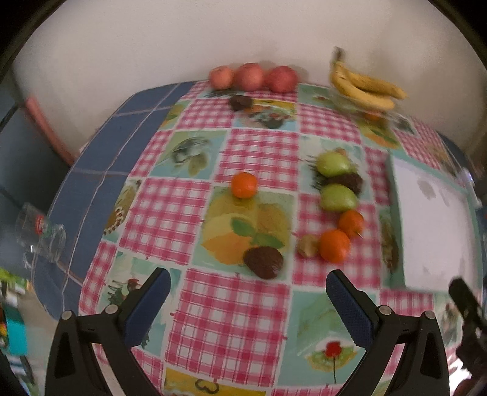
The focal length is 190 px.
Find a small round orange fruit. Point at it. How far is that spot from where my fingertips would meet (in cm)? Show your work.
Where the fingertips would meet: pixel (246, 263), depth ≈ 13.1 cm
Small round orange fruit: pixel (244, 182), depth ≈ 23.3 cm
Forward = object depth − fingertip depth = 23.3 − 13.1 = 10.2 cm
Right of the fingertips ≈ -0.3 cm
Down from the fingertips ≈ -7.5 cm
Distance = √(forward² + right² + down²) = √(10.2² + (-0.3)² + (-7.5)²) = 12.7 cm
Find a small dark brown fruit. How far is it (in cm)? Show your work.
Pixel: (264, 261)
Edge pixels: (244, 262), (283, 262)
Size in the image = 283 − 244 = 39 px
Actual size ≈ 4.1 cm
Distance from the camera = focal length × actual size / size in the image = 190 × 4.1 / 39 = 20.0 cm
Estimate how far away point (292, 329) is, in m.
0.171
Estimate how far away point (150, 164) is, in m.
0.297
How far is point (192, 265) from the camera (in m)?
0.214
